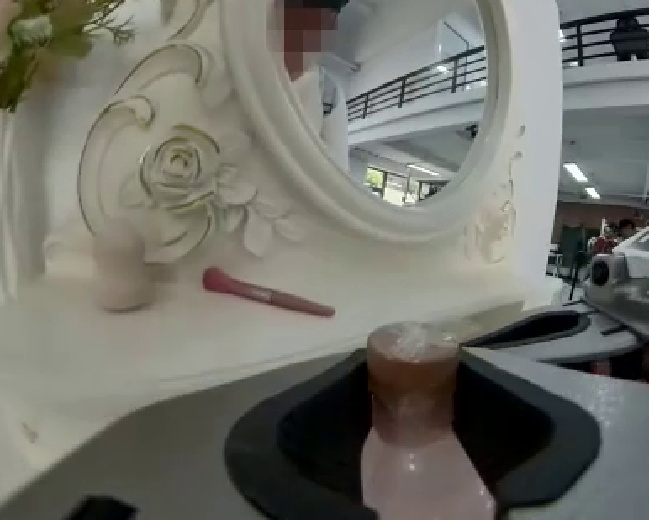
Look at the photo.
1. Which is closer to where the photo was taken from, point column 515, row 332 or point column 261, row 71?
point column 515, row 332
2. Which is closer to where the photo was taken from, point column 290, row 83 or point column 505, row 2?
point column 290, row 83
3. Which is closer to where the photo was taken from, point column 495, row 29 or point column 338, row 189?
point column 338, row 189
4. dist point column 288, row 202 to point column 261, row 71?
12.4 cm
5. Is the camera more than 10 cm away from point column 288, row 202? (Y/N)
Y
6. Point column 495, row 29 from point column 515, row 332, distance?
62.1 cm
